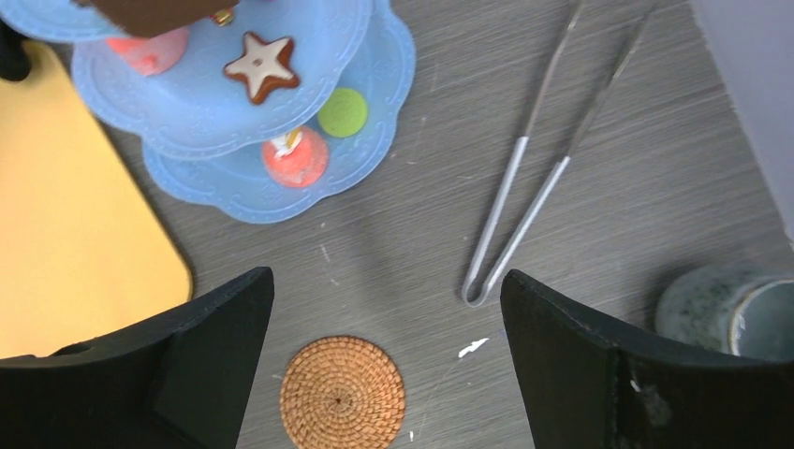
<question>Suppose the image is a map with north at the bottom. Is the star cookie north of the grey metal mug? Answer in JSON.</question>
<answer>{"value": "no"}</answer>
<question>Should the operator aim the camera further right or left to frame the star cookie in the middle? Answer in JSON.</question>
<answer>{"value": "left"}</answer>
<question>If x runs from the photo's left edge rightward, is the grey metal mug's x minus the star cookie's x negative? Answer in JSON.</question>
<answer>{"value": "no"}</answer>
<question>Would an arrow drawn from the gripper pointing away from the grey metal mug aim to the left or right? Answer in JSON.</question>
<answer>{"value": "left"}</answer>
